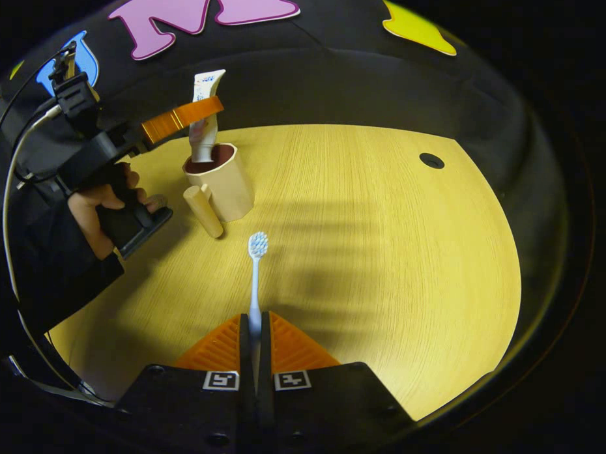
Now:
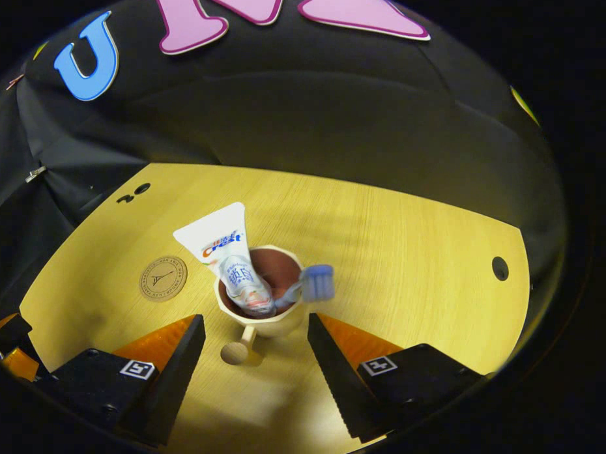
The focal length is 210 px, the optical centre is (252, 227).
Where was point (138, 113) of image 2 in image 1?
[115, 106]
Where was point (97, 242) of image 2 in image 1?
hidden
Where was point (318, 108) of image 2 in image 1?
[240, 77]
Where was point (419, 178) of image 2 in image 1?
[330, 110]
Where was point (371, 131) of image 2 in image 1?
[279, 84]
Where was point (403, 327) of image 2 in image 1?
[335, 198]
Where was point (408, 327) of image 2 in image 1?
[341, 198]
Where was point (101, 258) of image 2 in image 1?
hidden
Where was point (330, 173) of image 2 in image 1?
[263, 122]
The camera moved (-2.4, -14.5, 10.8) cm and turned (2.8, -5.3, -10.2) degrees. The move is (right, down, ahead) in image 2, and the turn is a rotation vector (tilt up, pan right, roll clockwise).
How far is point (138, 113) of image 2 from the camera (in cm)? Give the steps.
In image 1: (115, 106)
Lens distortion: too large to triangulate
Depth ≈ 36.1 cm
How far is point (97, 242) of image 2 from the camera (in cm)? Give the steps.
In image 1: hidden, so can't triangulate
Depth ≈ 41.8 cm
